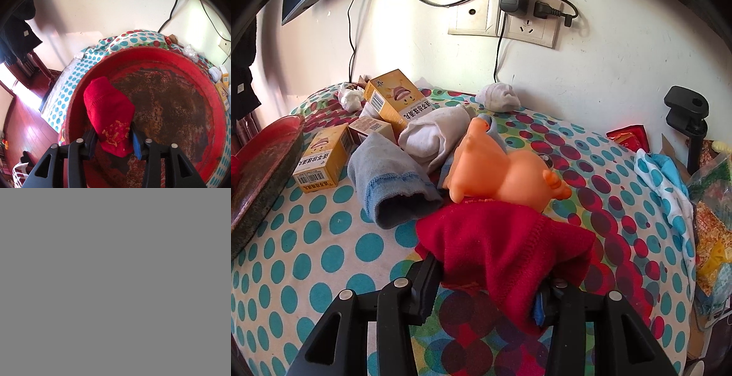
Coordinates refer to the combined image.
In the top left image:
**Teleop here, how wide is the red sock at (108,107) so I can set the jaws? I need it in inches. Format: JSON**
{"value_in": 2.2}

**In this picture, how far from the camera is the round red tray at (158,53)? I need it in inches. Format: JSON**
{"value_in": 7.0}

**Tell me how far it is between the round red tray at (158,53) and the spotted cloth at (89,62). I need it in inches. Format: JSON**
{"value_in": 15.2}

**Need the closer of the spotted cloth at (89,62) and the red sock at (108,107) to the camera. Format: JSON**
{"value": "red sock"}

